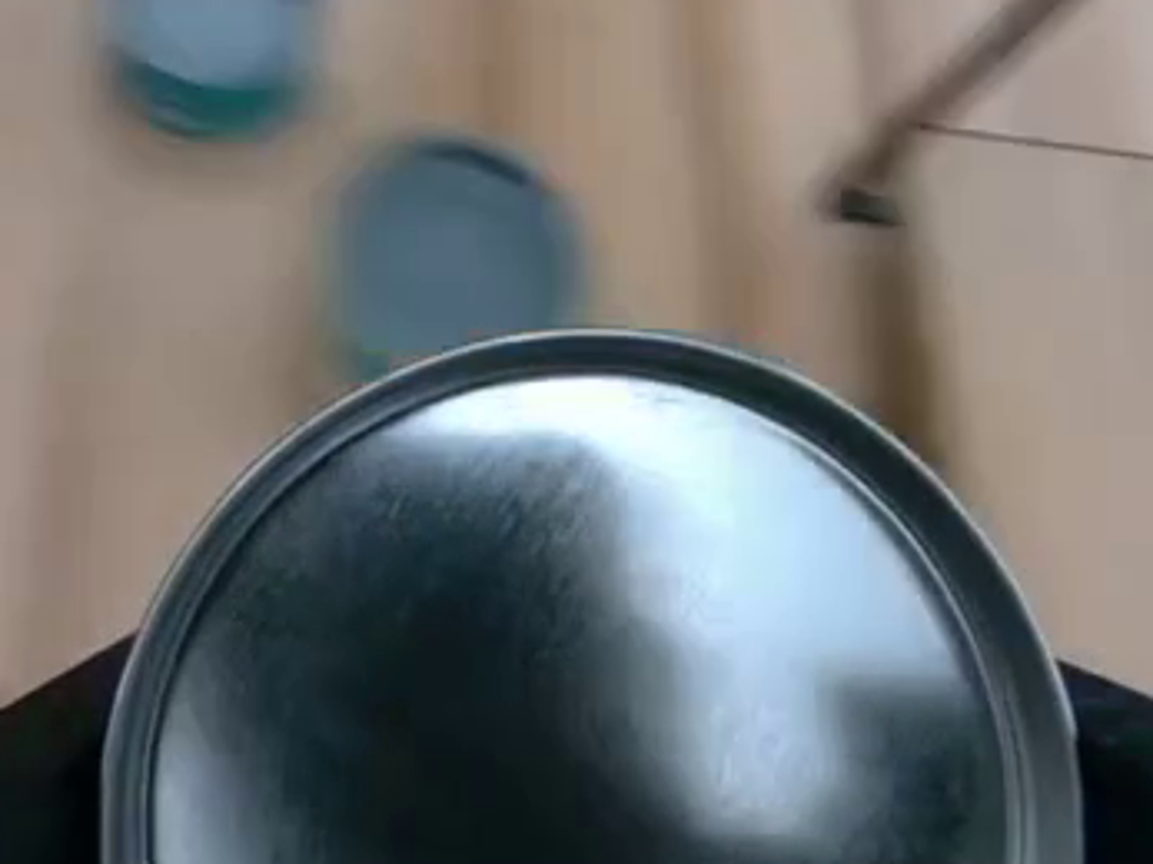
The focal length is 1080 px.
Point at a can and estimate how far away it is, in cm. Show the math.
Position in the image: (589, 762)
Opposite edges: (120, 690), (1057, 686)
Size in pixels = √((1057 - 120)² + (690 - 686)²) = 937 px
Actual size ≈ 6.2 cm
Depth = focal length × actual size / size in pixels = 1080 × 6.2 / 937 = 7.1 cm
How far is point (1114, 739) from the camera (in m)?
0.074
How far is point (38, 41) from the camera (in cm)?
33.3
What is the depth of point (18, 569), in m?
0.289
